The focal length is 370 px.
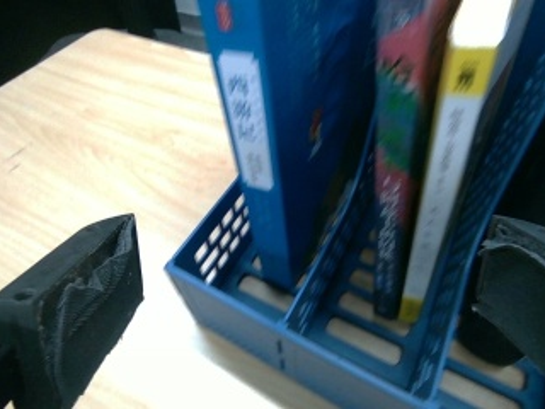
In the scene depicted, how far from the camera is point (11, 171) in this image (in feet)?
1.402

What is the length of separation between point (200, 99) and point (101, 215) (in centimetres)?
20.5

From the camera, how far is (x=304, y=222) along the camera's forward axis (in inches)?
10.82

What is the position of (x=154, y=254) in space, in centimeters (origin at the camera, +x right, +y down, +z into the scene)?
(-11.0, 4.7, 34.5)

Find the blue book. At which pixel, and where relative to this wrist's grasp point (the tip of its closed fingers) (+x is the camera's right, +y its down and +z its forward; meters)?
[281, 128], offset (-0.005, -0.045, 0.078)

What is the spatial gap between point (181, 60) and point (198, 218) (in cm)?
30.7

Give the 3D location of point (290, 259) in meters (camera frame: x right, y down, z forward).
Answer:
(0.014, 0.041, 0.277)

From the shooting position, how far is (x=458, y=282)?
0.226 meters

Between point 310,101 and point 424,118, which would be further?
point 310,101

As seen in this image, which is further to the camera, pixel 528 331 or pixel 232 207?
pixel 232 207

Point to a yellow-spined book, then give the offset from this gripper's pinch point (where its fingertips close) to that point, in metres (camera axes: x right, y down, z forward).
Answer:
(460, 128), offset (0.068, -0.037, 0.038)

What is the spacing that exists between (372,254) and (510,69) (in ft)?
0.580

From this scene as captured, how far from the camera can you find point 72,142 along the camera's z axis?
1.484 ft

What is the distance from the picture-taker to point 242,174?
0.220m

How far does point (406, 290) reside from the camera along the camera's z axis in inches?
10.00

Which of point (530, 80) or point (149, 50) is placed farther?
point (149, 50)

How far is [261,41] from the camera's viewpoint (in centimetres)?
14.9

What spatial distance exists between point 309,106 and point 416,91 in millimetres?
74

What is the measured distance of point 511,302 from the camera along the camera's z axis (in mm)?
78
